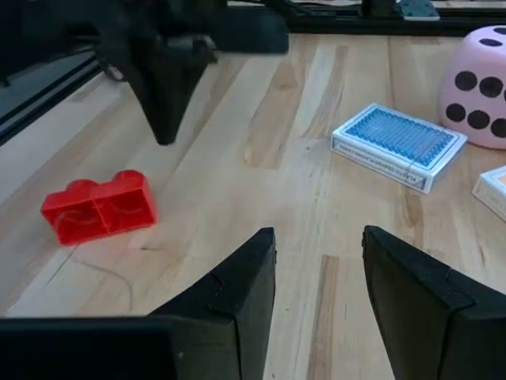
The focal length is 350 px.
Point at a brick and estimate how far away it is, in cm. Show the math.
Pixel: (99, 208)
Opposite edges: (47, 219), (149, 195)
Size in pixels = sqrt((149 - 47)^2 + (219 - 195)^2) = 105 px
Real size: about 6.5 cm
Distance from the camera = focal length * real size / size in pixels = 350 * 6.5 / 105 = 21.7 cm
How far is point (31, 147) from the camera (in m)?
0.323
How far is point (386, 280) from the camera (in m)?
0.085
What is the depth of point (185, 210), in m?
0.254
